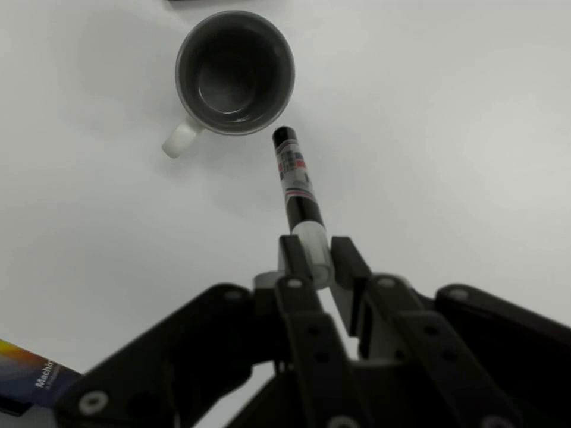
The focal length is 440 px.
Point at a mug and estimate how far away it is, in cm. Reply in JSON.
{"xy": [235, 67], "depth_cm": 41.7}
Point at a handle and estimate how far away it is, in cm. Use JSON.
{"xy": [188, 129], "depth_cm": 33.1}
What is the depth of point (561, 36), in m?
0.44
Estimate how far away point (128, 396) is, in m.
0.09
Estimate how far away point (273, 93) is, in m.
0.34
